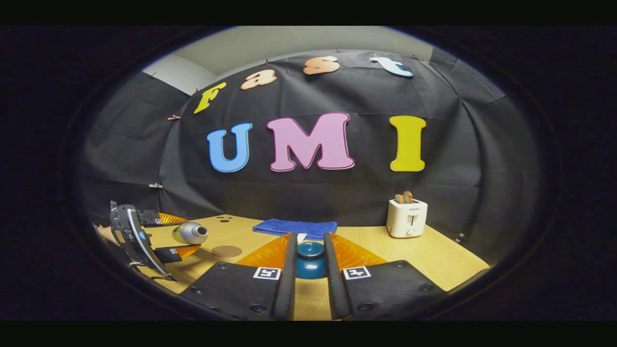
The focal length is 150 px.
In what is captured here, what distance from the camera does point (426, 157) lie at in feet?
1.464

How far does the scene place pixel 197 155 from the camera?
2.348ft

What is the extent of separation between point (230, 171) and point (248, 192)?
17.5cm

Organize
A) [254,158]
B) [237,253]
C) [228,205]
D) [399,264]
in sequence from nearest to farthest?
[399,264]
[237,253]
[254,158]
[228,205]

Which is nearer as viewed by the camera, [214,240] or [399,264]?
[399,264]

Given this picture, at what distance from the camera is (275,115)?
1.915 ft

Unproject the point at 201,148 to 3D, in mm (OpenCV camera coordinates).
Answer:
(-704, -270, 715)

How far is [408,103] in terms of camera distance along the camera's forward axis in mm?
408

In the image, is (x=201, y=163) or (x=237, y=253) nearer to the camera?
(x=237, y=253)

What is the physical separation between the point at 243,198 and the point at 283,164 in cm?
32.8

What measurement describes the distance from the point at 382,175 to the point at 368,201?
0.445ft

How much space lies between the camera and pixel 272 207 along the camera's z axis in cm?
71.0

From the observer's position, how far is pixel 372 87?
0.438 metres

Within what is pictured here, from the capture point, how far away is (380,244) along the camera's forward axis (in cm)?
40.2

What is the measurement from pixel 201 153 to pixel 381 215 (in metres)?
1.101

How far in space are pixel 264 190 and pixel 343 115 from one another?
1.749ft

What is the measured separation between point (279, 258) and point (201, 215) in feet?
3.342

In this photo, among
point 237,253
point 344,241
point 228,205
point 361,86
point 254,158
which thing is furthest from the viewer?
point 228,205

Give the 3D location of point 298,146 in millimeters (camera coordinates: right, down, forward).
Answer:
(-45, -182, 595)

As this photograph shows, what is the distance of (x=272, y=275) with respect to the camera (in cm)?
6.4

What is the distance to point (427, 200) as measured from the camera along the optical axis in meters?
0.482

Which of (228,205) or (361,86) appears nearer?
(361,86)

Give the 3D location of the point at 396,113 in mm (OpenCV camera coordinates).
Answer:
(364, -336, 443)
